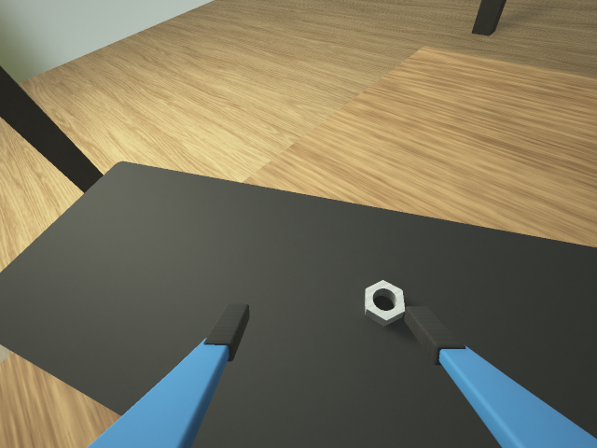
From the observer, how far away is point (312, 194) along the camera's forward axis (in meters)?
0.28

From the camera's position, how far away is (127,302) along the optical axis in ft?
0.77

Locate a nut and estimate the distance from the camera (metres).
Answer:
(388, 293), 0.202 metres

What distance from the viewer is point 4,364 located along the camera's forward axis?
219mm

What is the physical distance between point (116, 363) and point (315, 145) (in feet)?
0.93

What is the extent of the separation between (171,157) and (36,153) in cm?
117.7

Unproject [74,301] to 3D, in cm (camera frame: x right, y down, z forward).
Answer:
(-19.9, 6.9, 24.4)

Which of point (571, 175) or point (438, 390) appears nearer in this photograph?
point (438, 390)

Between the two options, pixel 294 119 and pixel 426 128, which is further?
pixel 294 119

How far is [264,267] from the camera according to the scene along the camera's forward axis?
0.24 metres

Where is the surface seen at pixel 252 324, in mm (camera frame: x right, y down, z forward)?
(-35, 76, 210)

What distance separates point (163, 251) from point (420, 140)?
296mm

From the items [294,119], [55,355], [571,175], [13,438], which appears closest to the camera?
[13,438]

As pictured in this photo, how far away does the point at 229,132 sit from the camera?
74.45 inches

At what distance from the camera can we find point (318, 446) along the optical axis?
0.16 meters

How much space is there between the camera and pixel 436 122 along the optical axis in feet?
1.07

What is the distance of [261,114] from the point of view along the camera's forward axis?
1971mm

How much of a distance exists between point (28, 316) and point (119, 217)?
0.12 metres
